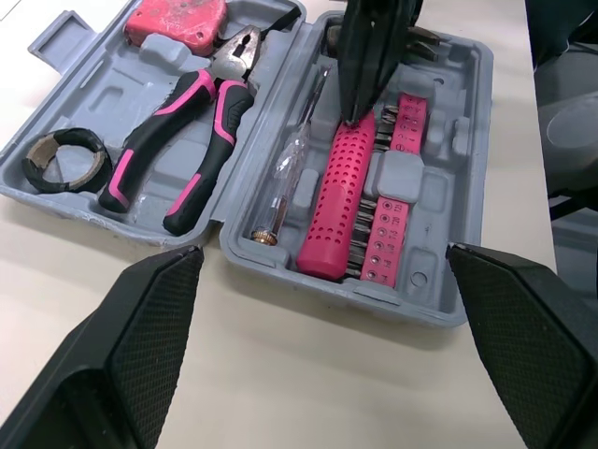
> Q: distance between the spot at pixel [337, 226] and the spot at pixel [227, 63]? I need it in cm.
That's roughly 13.1 centimetres.
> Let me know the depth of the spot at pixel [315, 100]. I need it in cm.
Around 22.1 centimetres.
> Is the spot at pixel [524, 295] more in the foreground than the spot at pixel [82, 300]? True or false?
true
